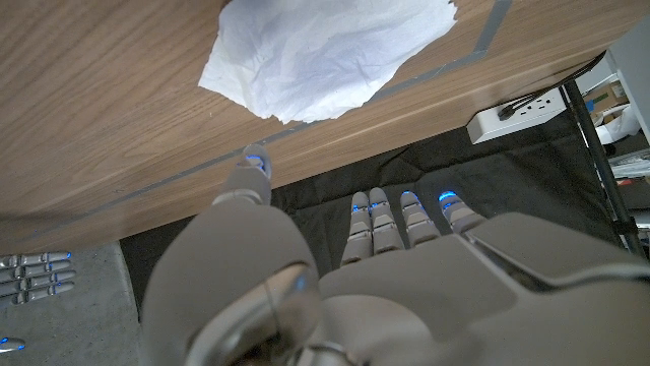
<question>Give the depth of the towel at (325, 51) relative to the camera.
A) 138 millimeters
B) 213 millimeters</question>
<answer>B)</answer>
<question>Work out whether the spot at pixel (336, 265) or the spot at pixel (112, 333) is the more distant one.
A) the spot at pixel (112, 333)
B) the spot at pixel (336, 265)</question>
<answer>A)</answer>
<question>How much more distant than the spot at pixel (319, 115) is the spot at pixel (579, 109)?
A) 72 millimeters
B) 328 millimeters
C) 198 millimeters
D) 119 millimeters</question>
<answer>C)</answer>
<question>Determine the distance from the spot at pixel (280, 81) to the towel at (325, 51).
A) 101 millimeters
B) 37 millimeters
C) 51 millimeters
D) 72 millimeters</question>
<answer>C)</answer>
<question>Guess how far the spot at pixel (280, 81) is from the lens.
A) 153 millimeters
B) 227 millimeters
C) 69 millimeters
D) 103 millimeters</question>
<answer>B)</answer>
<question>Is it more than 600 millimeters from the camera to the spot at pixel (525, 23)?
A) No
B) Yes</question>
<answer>A)</answer>
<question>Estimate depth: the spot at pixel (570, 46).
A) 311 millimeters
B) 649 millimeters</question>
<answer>A)</answer>
